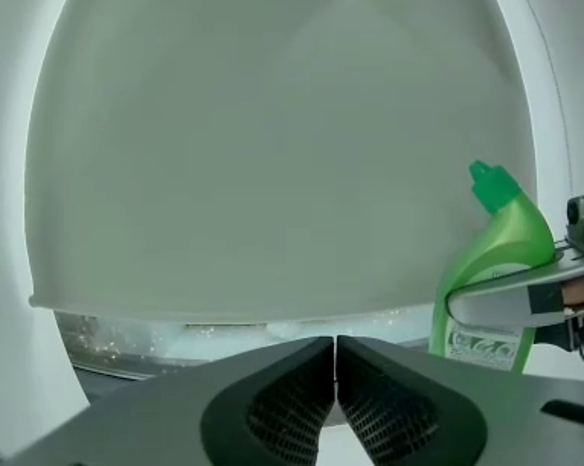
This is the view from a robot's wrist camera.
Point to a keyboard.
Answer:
Not in this picture.
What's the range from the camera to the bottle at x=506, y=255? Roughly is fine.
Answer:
4 in.
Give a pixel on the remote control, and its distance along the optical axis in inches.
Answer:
Remote control not visible.
